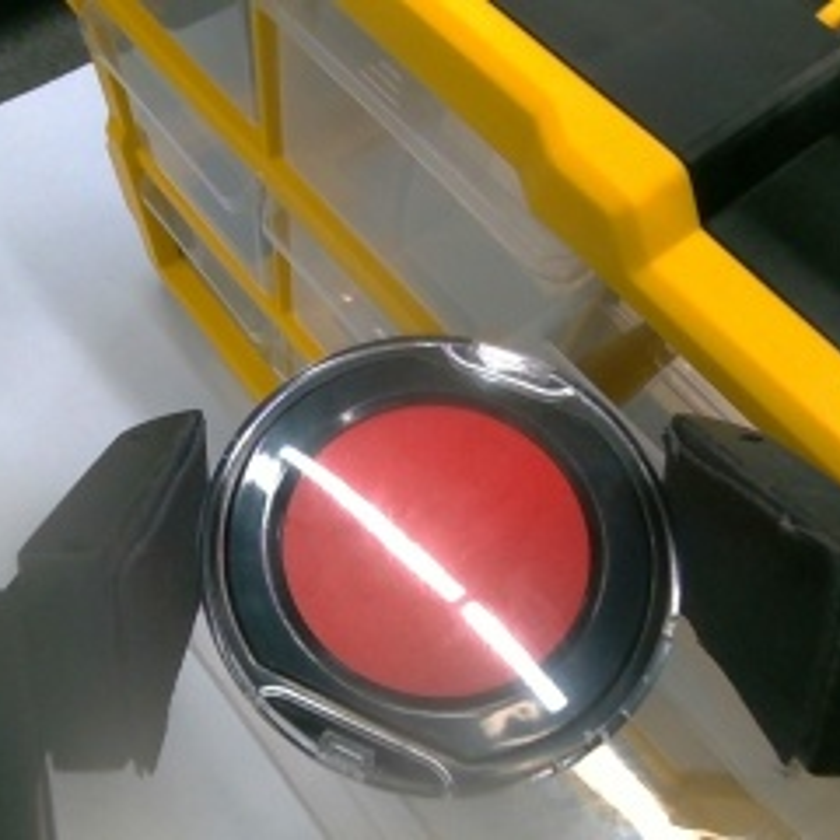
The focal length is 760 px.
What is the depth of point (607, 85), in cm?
13.1
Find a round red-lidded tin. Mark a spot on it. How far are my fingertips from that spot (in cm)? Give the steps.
Where the fingertips would meet: at (425, 463), depth ≈ 11.2 cm
Round red-lidded tin: at (442, 565), depth ≈ 8.5 cm
Ahead = object depth - fingertip depth = 8.5 - 11.2 = -2.7 cm
Right of the fingertips ≈ 0.0 cm
Down from the fingertips ≈ 1.0 cm
Distance = √(ahead² + right² + down²) = √((-2.7)² + 0.0² + 1.0²) = 2.9 cm
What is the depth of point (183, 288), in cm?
45.2
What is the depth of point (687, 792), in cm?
25.3
